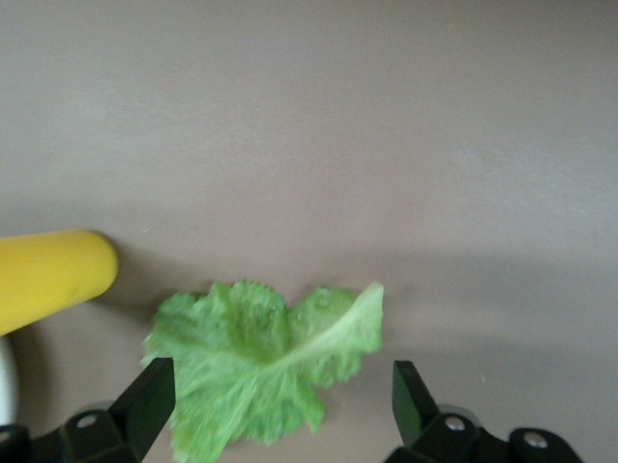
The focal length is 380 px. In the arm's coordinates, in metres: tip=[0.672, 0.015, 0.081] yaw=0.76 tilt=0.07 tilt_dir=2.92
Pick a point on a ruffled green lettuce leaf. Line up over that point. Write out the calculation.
Ruffled green lettuce leaf: at (262, 362)
Where the gripper would land: (298, 321)
Error right in the image ≈ -0.023 m
Error up in the image ≈ -0.024 m
Image right, in the arm's axes = (cos(yaw), sin(yaw)) = (cos(0.76), sin(0.76)) = (0.725, 0.689)
Image up, in the arm's axes = (-sin(yaw), cos(yaw)) = (-0.689, 0.725)
Move = error right × image right + error up × image up = -0.023 × (0.725, 0.689) + (-0.024) × (-0.689, 0.725) = (0.000, -0.033) m
Goal = tip + move = (0.672, 0.015) + (0.000, -0.033) = (0.672, -0.018) m
Distance to move = √(0.000² + (-0.033)²) = 0.033 m
Lined up already (within 0.02 m)? 0.033 ≥ 0.02, so no
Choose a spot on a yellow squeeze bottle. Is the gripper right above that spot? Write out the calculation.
Yellow squeeze bottle: at (48, 278)
Where the gripper would land: (298, 321)
Error right in the image ≈ -0.125 m
Error up in the image ≈ 0.037 m
Image right, in the arm's axes = (cos(yaw), sin(yaw)) = (cos(0.76), sin(0.76)) = (0.725, 0.689)
Image up, in the arm's axes = (-sin(yaw), cos(yaw)) = (-0.689, 0.725)
Move = error right × image right + error up × image up = -0.125 × (0.725, 0.689) + 0.037 × (-0.689, 0.725) = (-0.116, -0.059) m
Goal = tip + move = (0.672, 0.015) + (-0.116, -0.059) = (0.556, -0.044) m
Distance to move = √((-0.116)² + (-0.059)²) = 0.130 m
Lined up (within 0.02 m)? 0.130 ≥ 0.02, so no
